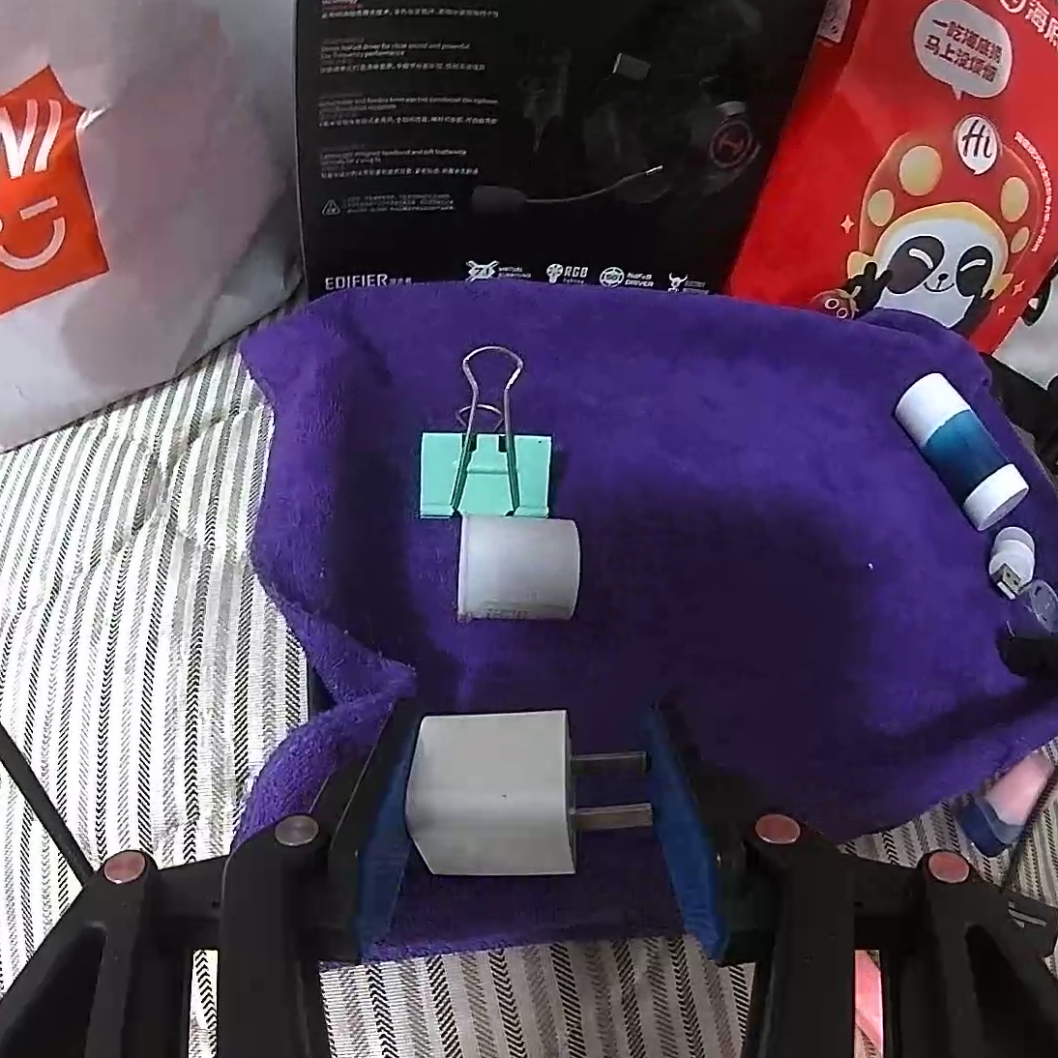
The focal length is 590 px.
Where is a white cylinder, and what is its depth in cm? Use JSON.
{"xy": [518, 569], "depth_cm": 15.3}
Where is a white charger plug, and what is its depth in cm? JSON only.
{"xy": [492, 794], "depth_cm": 9.7}
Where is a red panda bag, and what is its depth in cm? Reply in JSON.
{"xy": [932, 146], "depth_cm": 18.2}
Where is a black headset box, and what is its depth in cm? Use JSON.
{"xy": [545, 88], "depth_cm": 17.5}
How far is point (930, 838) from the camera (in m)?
0.153
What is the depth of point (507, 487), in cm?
18.6
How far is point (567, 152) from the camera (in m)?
0.202
